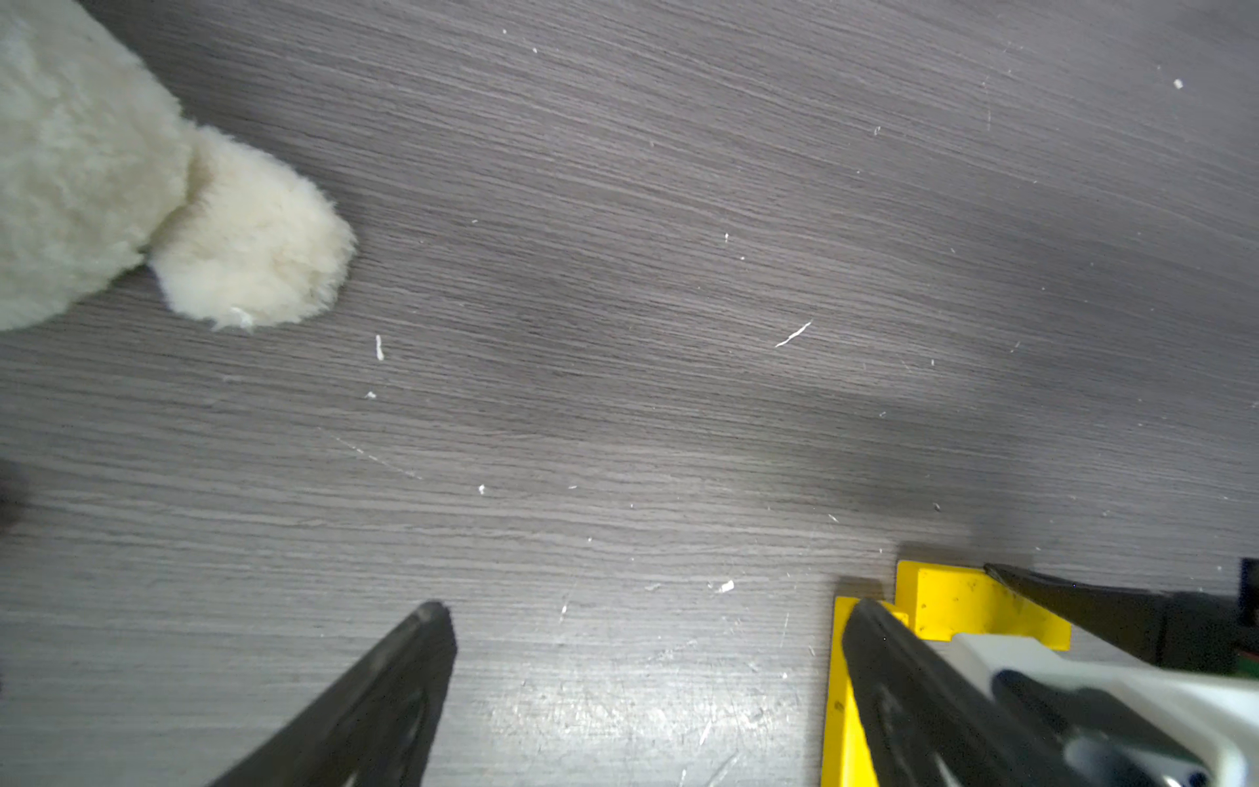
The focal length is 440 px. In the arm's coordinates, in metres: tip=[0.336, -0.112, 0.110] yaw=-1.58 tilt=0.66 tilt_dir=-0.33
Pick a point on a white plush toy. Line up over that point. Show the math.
White plush toy: pixel (120, 178)
Where the gripper would land: (584, 544)
Gap right in the picture ≈ -0.137 m
Gap up in the picture ≈ 0.107 m
Picture right, in the arm's axes = (cos(yaw), sin(yaw)) = (cos(-1.58), sin(-1.58)) = (-0.009, -1.000)
Picture up, in the arm's axes = (-sin(yaw), cos(yaw)) = (1.000, -0.009)
Move = gap right × picture right + gap up × picture up = -0.137 × (-0.009, -1.000) + 0.107 × (1.000, -0.009) = (0.108, 0.136) m
Goal = tip + move = (0.336, -0.112) + (0.108, 0.136) = (0.444, 0.024) m
Length of the move = √(0.108² + 0.136²) = 0.174 m
Lined up before moving (within 0.02 m)? 0.174 ≥ 0.02, so no
